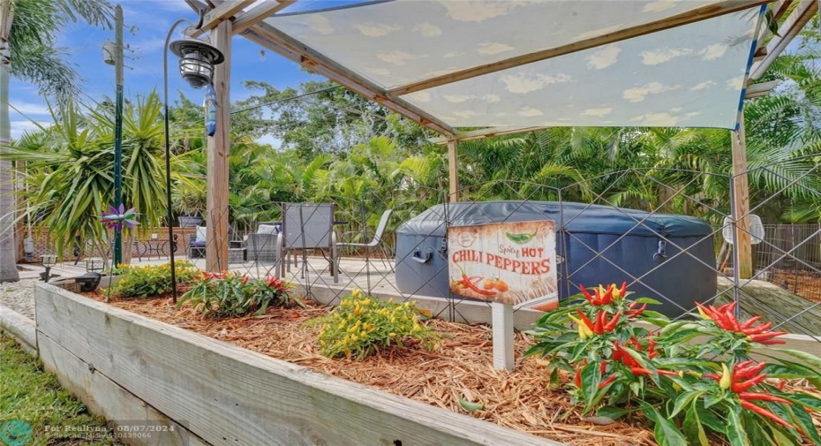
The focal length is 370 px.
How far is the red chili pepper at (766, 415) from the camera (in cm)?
59.2
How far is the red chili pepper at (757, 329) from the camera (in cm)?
71.3
